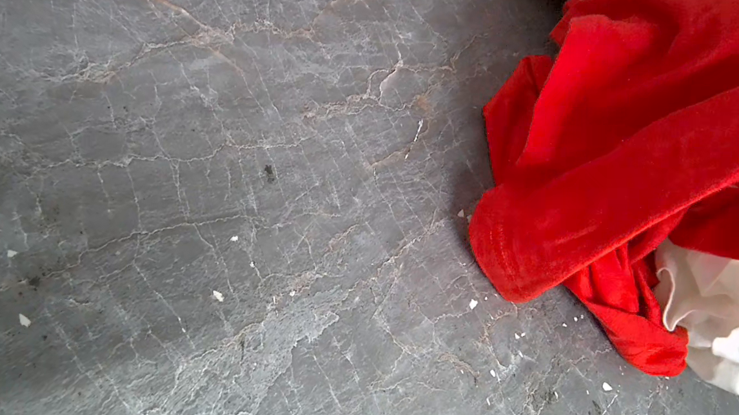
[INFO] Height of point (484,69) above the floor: 0.0 cm
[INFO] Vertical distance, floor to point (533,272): 3.2 cm
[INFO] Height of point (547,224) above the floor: 4.7 cm
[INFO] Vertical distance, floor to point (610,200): 7.6 cm
